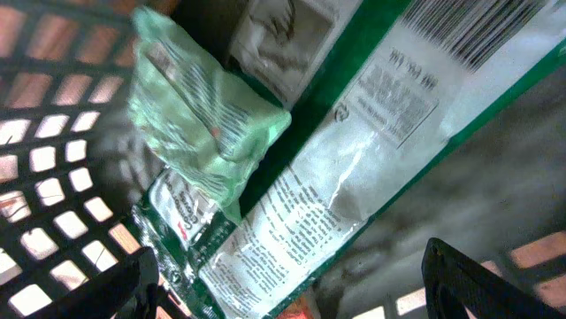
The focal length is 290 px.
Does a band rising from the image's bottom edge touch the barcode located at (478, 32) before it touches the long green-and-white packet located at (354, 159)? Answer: no
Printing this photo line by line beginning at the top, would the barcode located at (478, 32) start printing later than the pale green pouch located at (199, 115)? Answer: no
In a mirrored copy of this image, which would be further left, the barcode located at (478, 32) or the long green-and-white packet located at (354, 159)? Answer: the barcode
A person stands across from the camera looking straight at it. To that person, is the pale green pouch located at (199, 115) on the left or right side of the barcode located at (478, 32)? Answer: right
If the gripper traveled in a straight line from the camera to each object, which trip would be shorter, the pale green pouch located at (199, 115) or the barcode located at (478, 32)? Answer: the barcode
